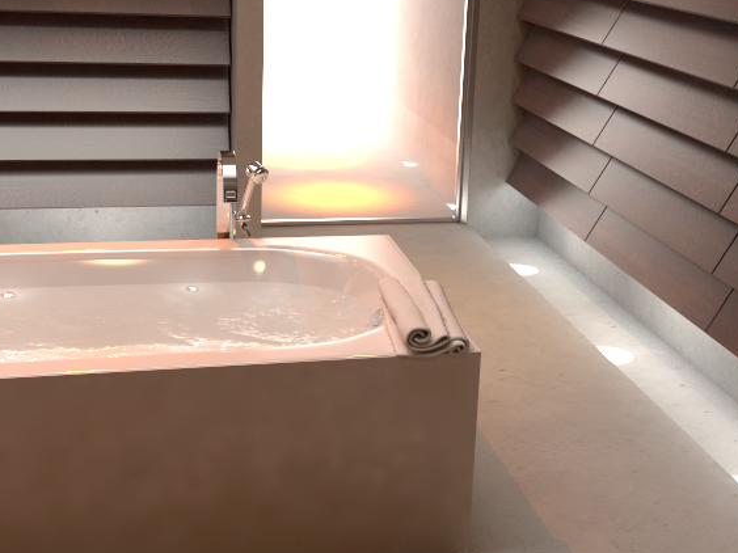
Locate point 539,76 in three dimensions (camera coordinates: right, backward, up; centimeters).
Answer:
(75, -505, 88)

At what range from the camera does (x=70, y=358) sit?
8.62 ft

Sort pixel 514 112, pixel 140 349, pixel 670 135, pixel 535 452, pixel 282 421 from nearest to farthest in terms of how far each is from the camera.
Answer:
pixel 282 421 → pixel 140 349 → pixel 535 452 → pixel 670 135 → pixel 514 112

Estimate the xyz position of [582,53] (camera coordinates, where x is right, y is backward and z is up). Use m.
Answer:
(0.85, -4.53, 0.89)

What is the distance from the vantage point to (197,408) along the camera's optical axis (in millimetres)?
2410

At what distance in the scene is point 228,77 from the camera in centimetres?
476

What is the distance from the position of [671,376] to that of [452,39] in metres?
1.97

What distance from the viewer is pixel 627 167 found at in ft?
13.8

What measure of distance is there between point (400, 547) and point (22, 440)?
32.9 inches

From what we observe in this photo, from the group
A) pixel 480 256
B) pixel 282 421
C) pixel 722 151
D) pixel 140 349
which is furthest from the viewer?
pixel 480 256

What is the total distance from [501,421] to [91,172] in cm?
216

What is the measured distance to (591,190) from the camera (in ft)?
14.3

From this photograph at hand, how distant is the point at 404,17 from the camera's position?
504 centimetres

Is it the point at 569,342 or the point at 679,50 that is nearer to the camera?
the point at 679,50

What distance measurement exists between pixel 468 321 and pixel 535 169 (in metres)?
1.23

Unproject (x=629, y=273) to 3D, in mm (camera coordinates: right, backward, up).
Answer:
(918, -4042, 11)

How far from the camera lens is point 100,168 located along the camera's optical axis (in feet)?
15.4

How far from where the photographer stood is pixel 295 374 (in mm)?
2432

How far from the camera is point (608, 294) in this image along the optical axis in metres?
4.66

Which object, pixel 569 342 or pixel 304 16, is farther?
pixel 304 16

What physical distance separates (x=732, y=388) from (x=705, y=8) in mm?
1223

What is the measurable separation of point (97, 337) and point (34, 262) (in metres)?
0.43

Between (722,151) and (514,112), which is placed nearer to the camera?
(722,151)
